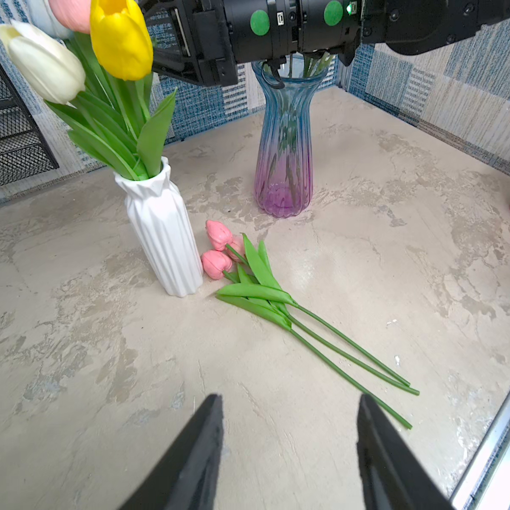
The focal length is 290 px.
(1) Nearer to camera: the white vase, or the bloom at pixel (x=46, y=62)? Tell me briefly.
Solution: The bloom.
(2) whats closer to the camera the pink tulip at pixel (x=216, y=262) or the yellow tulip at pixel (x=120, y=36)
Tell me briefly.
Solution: The yellow tulip is nearer the lens.
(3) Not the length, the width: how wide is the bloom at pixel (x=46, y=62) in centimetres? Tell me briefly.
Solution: Just about 2.8cm.
